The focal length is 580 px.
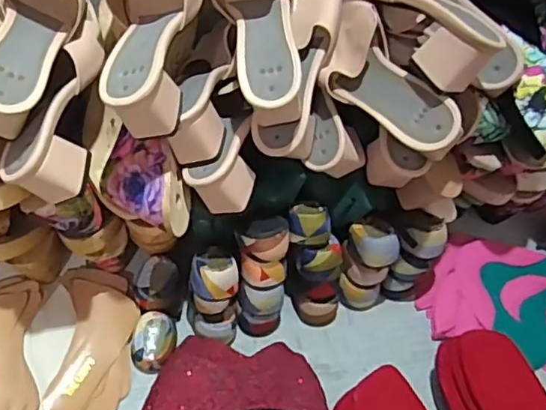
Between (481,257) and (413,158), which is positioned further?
(481,257)

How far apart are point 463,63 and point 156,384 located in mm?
446

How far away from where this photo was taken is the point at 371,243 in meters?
0.68

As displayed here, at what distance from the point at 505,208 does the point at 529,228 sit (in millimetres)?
75

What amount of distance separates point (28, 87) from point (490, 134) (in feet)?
1.55

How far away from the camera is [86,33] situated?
54.3 cm

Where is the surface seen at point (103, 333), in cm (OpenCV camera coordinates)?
(-19.7, 15.0, 66.0)

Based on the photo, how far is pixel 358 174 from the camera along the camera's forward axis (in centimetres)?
66.1

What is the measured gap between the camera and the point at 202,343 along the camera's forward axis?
659 millimetres

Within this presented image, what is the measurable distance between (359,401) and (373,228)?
19.2 cm

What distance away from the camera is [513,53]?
58.3 cm

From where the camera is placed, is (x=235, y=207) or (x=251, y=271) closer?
(x=235, y=207)

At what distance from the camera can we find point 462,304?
2.455 ft

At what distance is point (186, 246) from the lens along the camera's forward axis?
2.198 ft

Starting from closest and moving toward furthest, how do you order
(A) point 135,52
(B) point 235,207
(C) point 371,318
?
(A) point 135,52 < (B) point 235,207 < (C) point 371,318

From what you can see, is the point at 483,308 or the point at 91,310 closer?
the point at 91,310

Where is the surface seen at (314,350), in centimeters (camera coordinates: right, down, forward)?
(4.7, 17.3, 70.6)

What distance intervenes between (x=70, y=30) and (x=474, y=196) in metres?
0.51

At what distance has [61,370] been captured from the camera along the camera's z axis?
0.63 meters

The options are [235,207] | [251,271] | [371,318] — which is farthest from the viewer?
[371,318]

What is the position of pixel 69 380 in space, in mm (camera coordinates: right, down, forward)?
(-227, 195, 630)

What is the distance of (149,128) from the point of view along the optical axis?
495 mm

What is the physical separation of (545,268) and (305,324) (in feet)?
1.07
